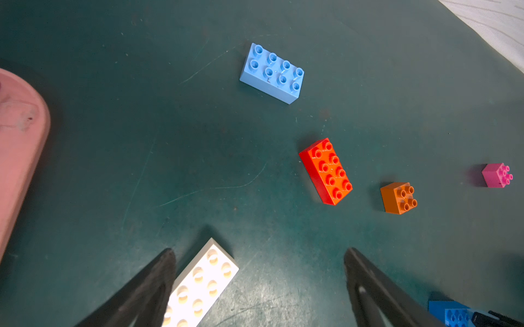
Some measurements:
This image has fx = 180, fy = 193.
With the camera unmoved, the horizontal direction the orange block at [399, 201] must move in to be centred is left.
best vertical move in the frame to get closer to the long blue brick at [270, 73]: up
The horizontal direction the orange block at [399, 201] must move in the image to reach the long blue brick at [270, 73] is left.
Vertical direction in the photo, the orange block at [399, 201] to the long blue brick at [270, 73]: up.
